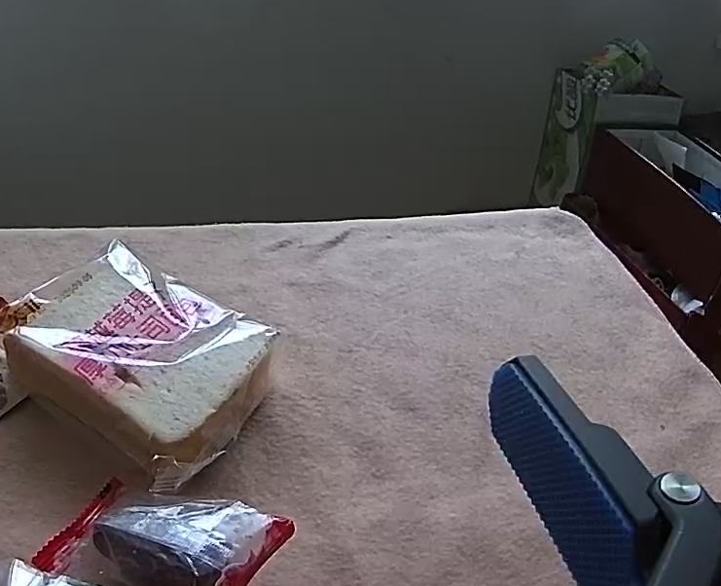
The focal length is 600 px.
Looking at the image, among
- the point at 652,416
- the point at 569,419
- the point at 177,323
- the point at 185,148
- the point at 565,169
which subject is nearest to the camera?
the point at 569,419

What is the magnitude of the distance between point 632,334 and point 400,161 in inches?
23.41

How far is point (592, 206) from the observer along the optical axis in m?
0.825

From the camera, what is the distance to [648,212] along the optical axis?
71.5 centimetres

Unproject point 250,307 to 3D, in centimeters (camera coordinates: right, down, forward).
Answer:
(-6.0, 0.8, 32.9)

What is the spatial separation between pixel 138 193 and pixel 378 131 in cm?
35.6

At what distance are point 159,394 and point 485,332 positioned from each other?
18.2 cm

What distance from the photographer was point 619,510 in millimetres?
74

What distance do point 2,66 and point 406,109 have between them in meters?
0.568

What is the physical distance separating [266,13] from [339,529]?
66.4 cm

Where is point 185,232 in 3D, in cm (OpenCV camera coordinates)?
(-11.4, -3.9, 38.0)

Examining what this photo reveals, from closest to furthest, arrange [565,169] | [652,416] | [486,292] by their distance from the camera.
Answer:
[652,416] → [486,292] → [565,169]

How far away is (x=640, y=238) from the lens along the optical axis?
733mm

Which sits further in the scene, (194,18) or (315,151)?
(315,151)

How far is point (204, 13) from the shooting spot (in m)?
0.679

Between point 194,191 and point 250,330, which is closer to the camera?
point 250,330

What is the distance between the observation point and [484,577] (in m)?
0.209

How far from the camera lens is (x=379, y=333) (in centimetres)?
32.5

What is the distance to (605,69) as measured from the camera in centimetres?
77.6

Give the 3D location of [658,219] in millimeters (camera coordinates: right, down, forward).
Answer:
(384, -75, 697)

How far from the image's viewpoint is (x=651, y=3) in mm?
828

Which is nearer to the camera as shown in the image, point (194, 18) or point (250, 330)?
point (250, 330)

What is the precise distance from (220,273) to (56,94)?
1.702 ft
